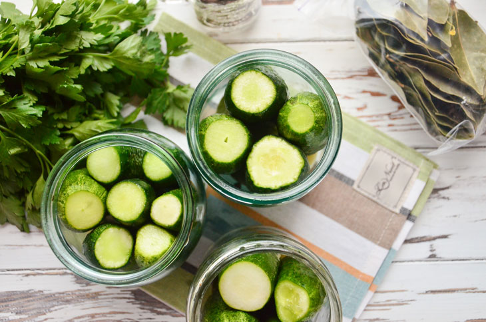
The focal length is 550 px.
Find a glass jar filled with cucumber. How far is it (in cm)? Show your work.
Location: (124, 207)
Edges: (44, 231), (202, 183)
Span in the image = sqrt((202 - 44)^2 + (231 - 183)^2) = 165 px
Real span ≈ 10.5 cm
Depth = focal length * real span / span in the image = 550 * 10.5 / 165 = 35.0 cm
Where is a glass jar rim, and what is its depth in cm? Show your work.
Location: (279, 62)
Edges: (259, 49), (269, 203)
Span in the image = sqrt((269 - 259)^2 + (203 - 49)^2) = 154 px
Real span ≈ 9.5 cm
Depth = focal length * real span / span in the image = 550 * 9.5 / 154 = 33.9 cm
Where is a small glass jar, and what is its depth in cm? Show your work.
Location: (74, 240)
Edges: (47, 240), (200, 179)
Span in the image = sqrt((200 - 47)^2 + (240 - 179)^2) = 165 px
Real span ≈ 10.3 cm
Depth = focal length * real span / span in the image = 550 * 10.3 / 165 = 34.3 cm
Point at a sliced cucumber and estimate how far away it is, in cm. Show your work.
Location: (274, 165)
Edges: (247, 171), (305, 158)
Span in the image = sqrt((305 - 247)^2 + (171 - 158)^2) = 59 px
Real span ≈ 3.6 cm
Depth = focal length * real span / span in the image = 550 * 3.6 / 59 = 33.6 cm
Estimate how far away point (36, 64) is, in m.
0.361
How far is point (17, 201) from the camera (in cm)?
40.9
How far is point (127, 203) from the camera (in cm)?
34.2
